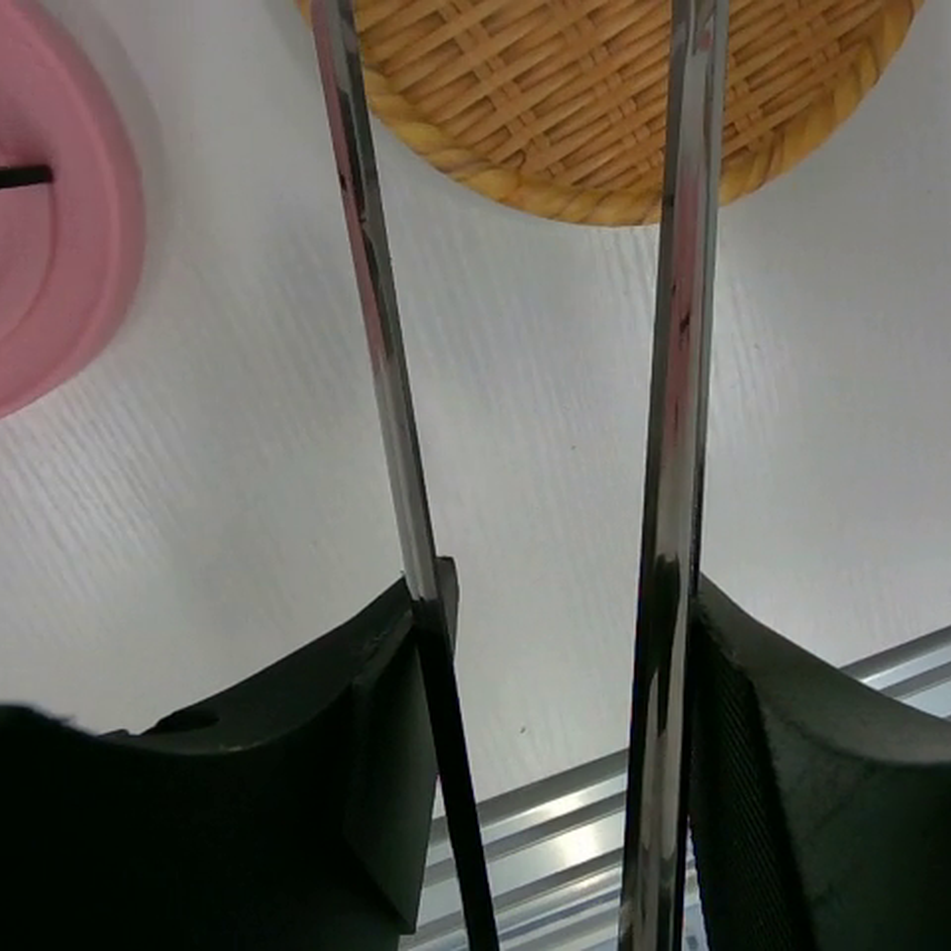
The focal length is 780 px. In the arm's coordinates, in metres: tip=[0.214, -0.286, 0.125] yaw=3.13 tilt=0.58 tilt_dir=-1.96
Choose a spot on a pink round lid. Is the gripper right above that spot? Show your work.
Pink round lid: at (20, 276)
Spot straight below the gripper: (479, 428)
Gap right in the picture ≈ -0.115 m
Gap up in the picture ≈ 0.054 m
Picture right, in the arm's axes = (cos(yaw), sin(yaw)) = (cos(3.13), sin(3.13)) = (-1.000, 0.012)
Picture up, in the arm's axes = (-sin(yaw), cos(yaw)) = (-0.012, -1.000)
Move = gap right * picture right + gap up * picture up = -0.115 * (-1.000, 0.012) + 0.054 * (-0.012, -1.000) = (0.114, -0.055) m
Goal = tip + move = (0.214, -0.286) + (0.114, -0.055) = (0.328, -0.341) m
Length of the move = sqrt(0.114^2 + (-0.055)^2) = 0.127 m
Lined up (within 0.02 m)? 0.127 >= 0.02, so no
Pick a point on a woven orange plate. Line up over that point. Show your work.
Woven orange plate: at (531, 100)
Spot straight below the gripper: (479, 428)
Gap right in the picture ≈ 0.015 m
Gap up in the picture ≈ 0.094 m
Picture right, in the arm's axes = (cos(yaw), sin(yaw)) = (cos(3.13), sin(3.13)) = (-1.000, 0.012)
Picture up, in the arm's axes = (-sin(yaw), cos(yaw)) = (-0.012, -1.000)
Move = gap right * picture right + gap up * picture up = 0.015 * (-1.000, 0.012) + 0.094 * (-0.012, -1.000) = (-0.016, -0.094) m
Goal = tip + move = (0.214, -0.286) + (-0.016, -0.094) = (0.198, -0.380) m
Length of the move = sqrt((-0.016)^2 + (-0.094)^2) = 0.095 m
Lined up before moving (within 0.02 m)? 0.095 >= 0.02, so no
